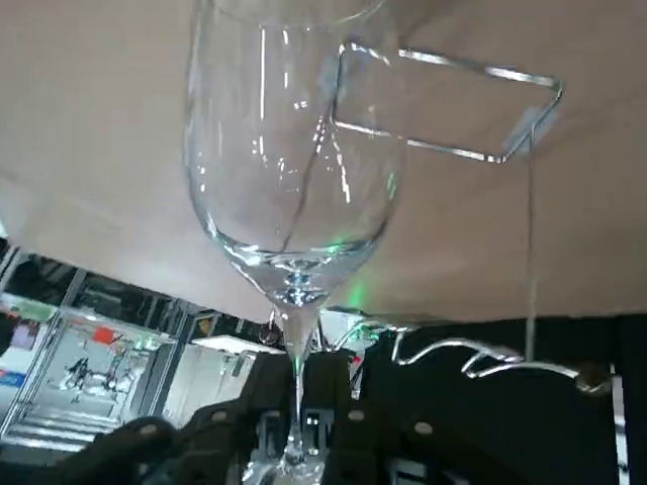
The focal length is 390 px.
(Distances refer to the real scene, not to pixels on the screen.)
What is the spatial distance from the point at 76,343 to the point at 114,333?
19.73 inches

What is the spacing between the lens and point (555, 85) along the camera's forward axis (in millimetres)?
345

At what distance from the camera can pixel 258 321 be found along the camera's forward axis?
174.2 cm

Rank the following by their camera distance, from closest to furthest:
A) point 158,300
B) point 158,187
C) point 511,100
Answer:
point 511,100 < point 158,187 < point 158,300

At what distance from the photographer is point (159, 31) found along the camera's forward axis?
382 mm

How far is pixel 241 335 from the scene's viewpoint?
2980 millimetres

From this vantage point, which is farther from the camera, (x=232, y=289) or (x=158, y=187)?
(x=232, y=289)

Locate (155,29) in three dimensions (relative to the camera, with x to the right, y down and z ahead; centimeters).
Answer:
(-16.8, -21.3, 38.0)

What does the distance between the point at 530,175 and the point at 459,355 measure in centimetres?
101.9

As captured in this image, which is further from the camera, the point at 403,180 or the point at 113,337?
the point at 113,337

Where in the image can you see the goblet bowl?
(294, 152)

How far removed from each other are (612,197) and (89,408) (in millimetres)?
5625

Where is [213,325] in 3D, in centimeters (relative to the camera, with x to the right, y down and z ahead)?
(-124.2, 87.3, 429.8)

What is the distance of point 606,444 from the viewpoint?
1062 mm

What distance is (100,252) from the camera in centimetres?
121.1

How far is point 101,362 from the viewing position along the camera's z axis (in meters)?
4.743

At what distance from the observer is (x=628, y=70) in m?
0.318

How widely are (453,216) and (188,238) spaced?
0.625 metres
